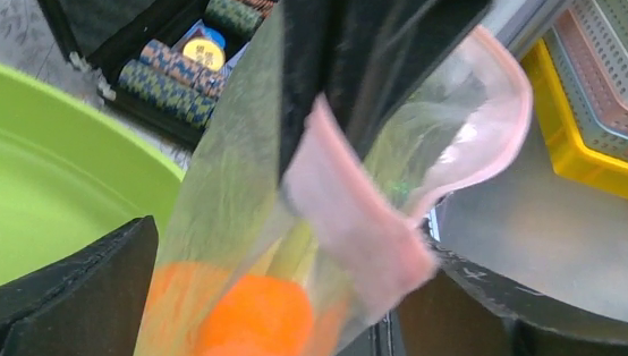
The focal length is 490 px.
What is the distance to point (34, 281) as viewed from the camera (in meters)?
0.091

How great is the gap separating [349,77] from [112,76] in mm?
455

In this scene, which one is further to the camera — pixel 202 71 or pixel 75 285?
pixel 202 71

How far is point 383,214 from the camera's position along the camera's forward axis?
0.320 ft

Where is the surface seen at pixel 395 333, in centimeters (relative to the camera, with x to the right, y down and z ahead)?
(7.5, 14.6, 46.5)

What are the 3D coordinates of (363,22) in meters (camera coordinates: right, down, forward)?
(0.009, -0.028, 0.089)

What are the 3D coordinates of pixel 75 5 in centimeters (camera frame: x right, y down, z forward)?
(-23.4, -16.9, 45.5)

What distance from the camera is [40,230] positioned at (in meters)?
0.395

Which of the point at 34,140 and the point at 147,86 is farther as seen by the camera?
the point at 147,86

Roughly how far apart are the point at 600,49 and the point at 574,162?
0.530ft

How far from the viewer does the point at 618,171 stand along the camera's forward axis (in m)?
0.688

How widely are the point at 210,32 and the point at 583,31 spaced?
1.771 feet

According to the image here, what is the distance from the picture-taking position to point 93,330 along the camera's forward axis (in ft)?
0.321

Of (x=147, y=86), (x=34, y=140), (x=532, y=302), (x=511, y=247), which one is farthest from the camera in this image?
(x=511, y=247)

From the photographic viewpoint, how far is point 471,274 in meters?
0.103

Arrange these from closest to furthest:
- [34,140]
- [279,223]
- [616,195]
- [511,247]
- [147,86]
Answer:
[279,223] < [34,140] < [147,86] < [511,247] < [616,195]

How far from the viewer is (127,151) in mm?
399

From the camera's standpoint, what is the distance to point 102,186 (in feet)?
1.410

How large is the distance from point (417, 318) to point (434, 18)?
75mm

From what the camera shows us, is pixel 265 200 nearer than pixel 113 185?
Yes

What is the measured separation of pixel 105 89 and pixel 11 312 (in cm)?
45.2

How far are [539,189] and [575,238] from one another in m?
0.076

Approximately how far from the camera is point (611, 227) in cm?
68.7
